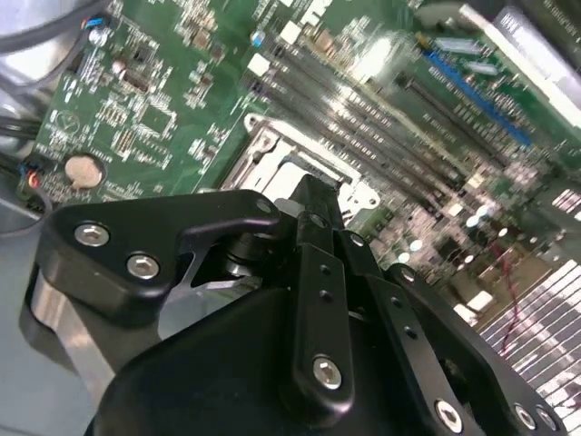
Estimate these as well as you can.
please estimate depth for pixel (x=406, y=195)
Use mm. I'd say 240mm.
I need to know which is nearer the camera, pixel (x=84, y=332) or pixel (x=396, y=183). The closer one is pixel (x=84, y=332).
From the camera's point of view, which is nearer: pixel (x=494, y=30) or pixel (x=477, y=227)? Pretty sure it's pixel (x=494, y=30).
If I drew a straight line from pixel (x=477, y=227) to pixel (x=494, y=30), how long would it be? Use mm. Best guess: 160mm.
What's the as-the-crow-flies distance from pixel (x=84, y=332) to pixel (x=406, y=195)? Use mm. Best guess: 212mm.
